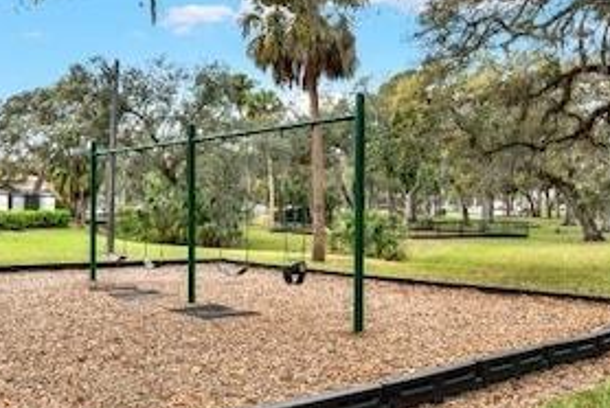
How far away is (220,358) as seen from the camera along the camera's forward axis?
5380 millimetres

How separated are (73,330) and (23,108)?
24.0 m

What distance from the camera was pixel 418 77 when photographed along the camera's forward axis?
45.4 feet

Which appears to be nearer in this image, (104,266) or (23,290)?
(23,290)

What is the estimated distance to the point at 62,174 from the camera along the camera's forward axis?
2621cm

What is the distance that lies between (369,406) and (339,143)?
28.4m

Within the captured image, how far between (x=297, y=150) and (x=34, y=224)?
12607 mm

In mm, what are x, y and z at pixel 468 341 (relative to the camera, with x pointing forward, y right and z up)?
(6128, 1273, -1079)

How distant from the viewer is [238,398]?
14.0 feet

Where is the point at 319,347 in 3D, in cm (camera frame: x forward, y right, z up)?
(586, 10, -109)

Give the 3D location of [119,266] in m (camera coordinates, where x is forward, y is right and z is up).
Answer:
(12.07, -2.98, -1.00)

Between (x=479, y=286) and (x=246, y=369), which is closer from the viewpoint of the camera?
(x=246, y=369)

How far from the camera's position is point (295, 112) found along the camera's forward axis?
33533mm

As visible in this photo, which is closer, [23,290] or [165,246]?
[23,290]

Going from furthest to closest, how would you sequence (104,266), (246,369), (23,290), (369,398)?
(104,266) → (23,290) → (246,369) → (369,398)

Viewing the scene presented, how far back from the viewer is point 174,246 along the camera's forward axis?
1872 centimetres

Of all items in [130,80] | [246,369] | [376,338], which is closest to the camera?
[246,369]

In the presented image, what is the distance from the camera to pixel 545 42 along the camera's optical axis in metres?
11.9

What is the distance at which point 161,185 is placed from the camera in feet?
69.5

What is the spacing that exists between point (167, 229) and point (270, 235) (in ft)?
18.6

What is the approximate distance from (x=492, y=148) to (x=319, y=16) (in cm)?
1086

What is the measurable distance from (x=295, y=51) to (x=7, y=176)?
2004 centimetres

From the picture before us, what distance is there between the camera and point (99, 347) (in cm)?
564
